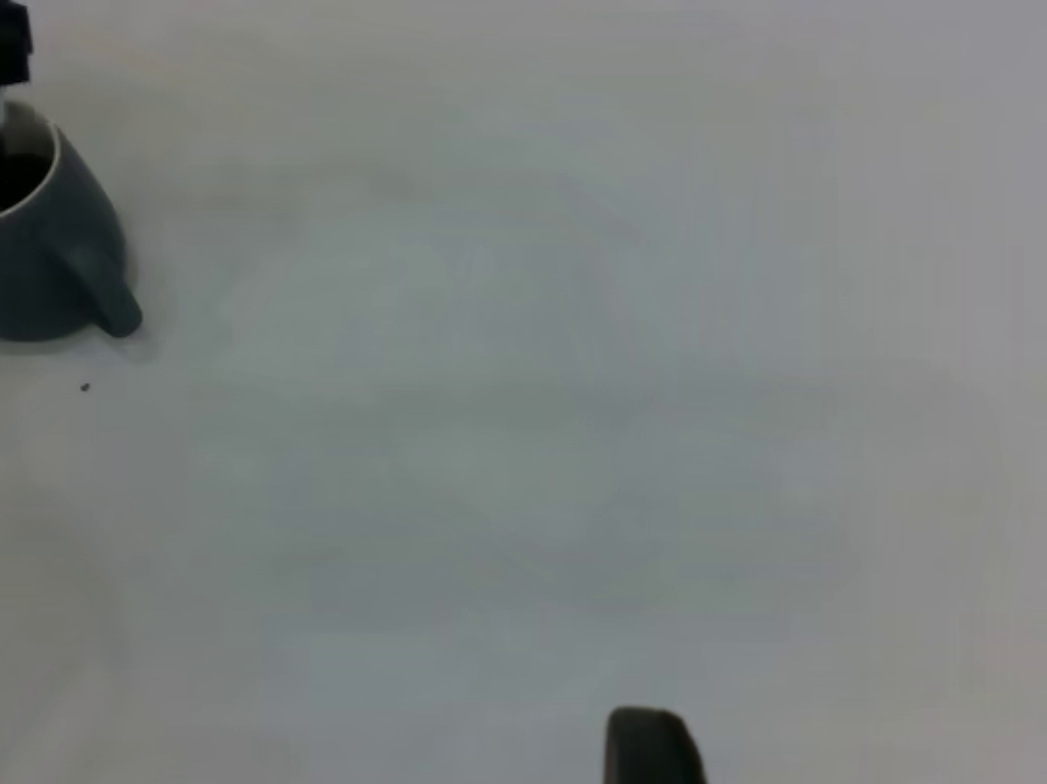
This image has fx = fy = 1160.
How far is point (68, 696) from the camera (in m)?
0.506
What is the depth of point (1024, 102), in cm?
64.0
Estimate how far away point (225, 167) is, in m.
0.653
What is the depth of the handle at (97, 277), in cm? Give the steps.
Real span ≈ 5.2 cm
Edge pixels: (79, 244), (128, 334)
Span in pixels = √((128 - 79)² + (334 - 244)²) = 102 px
Depth = focal length · real span / span in pixels = 1160 · 5.2 / 102 = 59.1 cm
